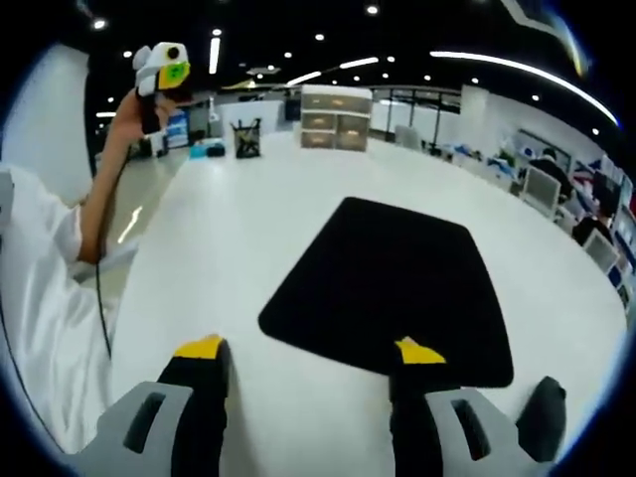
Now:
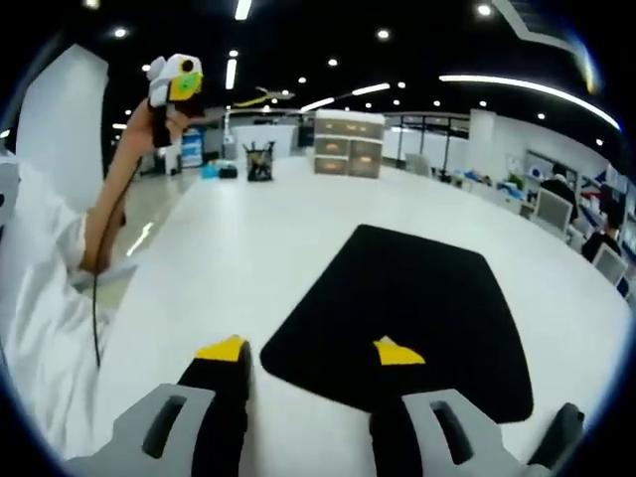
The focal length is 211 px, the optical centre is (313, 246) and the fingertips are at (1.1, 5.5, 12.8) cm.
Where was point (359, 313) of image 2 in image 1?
[350, 283]
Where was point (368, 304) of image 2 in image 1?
[357, 275]
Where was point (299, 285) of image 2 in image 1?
[292, 253]
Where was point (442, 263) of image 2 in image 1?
[427, 235]
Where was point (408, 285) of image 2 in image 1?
[395, 256]
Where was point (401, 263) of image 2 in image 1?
[388, 235]
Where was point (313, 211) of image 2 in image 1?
[302, 185]
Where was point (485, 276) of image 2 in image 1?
[468, 249]
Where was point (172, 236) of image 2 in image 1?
[167, 219]
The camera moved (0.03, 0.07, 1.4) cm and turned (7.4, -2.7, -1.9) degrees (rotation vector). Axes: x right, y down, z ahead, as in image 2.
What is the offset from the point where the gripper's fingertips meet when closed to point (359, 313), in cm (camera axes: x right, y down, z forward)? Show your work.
Same point in image 1: (350, 283)
Lens distortion: small
Without the rotation = (350, 283) rotated by (-7.4, 2.7, 1.9) degrees = (360, 314)
Parallax in x = 360 - 359 = 1 px, too small to triangulate
Depth ~ 15.3 cm
Right of the camera ~ 3.6 cm
Down from the camera ~ 5.2 cm
From the fingertips = (right, down, depth) - fingertips = (3.6, 5.2, 15.3) - (1.1, 5.5, 12.8) = (2.5, -0.3, 2.5) cm
Is that point where the fingertips would close? no
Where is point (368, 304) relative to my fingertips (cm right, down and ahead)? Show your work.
Same point in image 1: (357, 275)
Lens distortion: small
Without the rotation = (357, 275) rotated by (-7.4, 2.7, 1.9) degrees = (367, 306)
Parallax in y = 306 - 304 = 2 px, too small to triangulate
Depth ~ 16.2 cm
Right of the camera ~ 4.4 cm
Down from the camera ~ 4.7 cm
From the fingertips = (right, down, depth) - fingertips = (4.4, 4.7, 16.2) - (1.1, 5.5, 12.8) = (3.3, -0.8, 3.4) cm
Is that point where the fingertips would close? no
